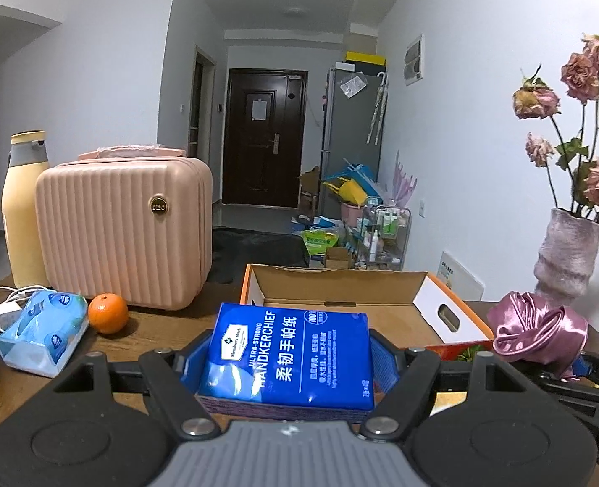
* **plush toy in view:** no
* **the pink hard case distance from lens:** 16.2 in
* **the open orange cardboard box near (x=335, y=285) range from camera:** 21.3 in
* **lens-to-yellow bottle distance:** 16.0 in
